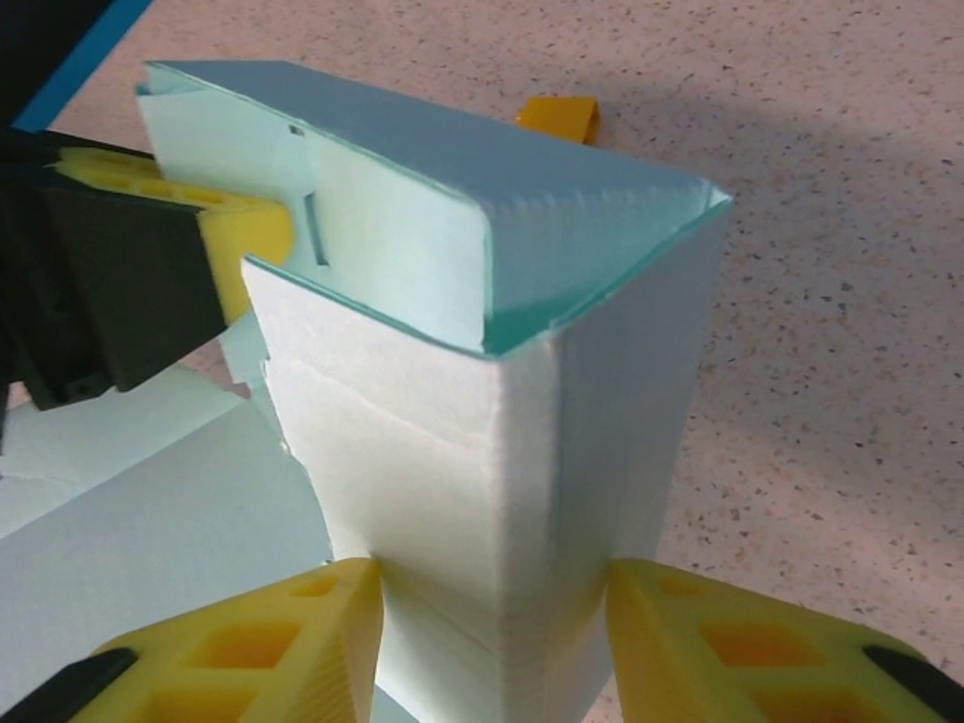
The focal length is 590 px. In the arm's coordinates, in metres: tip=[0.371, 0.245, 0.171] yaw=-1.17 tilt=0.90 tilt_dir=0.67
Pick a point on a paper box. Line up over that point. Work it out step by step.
Paper box: pixel (497, 452)
Going straight down, the gripper lands at: (493, 586)
Offset right in the image: about 0.012 m
Offset up in the image: about 0.011 m
Image right, in the arm's axes = (cos(yaw), sin(yaw)) = (cos(-1.17), sin(-1.17)) = (0.390, -0.921)
Image up, in the arm's axes = (-sin(yaw), cos(yaw)) = (0.921, 0.390)
Move = offset right * image right + offset up * image up = 0.012 * (0.390, -0.921) + 0.011 * (0.921, 0.390) = (0.015, -0.007) m
Target = tip + move = (0.371, 0.245) + (0.015, -0.007) = (0.386, 0.238) m
Distance to move = sqrt(0.015^2 + (-0.007)^2) = 0.017 m
Already lined up (within 0.02 m)? 0.017 < 0.02, so yes
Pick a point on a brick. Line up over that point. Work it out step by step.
Brick: pixel (556, 115)
Going straight down, the gripper lands at: (493, 586)
Offset right in the image: about -0.007 m, ignoring height (the point only appears right of the landing spot because of the viewpoint)
Offset up in the image: about 0.234 m
Image right, in the arm's axes = (cos(yaw), sin(yaw)) = (cos(-1.17), sin(-1.17)) = (0.390, -0.921)
Image up, in the arm's axes = (-sin(yaw), cos(yaw)) = (0.921, 0.390)
Move = offset right * image right + offset up * image up = -0.007 * (0.390, -0.921) + 0.234 * (0.921, 0.390) = (0.213, 0.098) m
Target = tip + move = (0.371, 0.245) + (0.213, 0.098) = (0.584, 0.343) m
Distance to move = sqrt(0.213^2 + 0.098^2) = 0.234 m
Already lined up (within 0.02 m)? 0.234 >= 0.02, so no
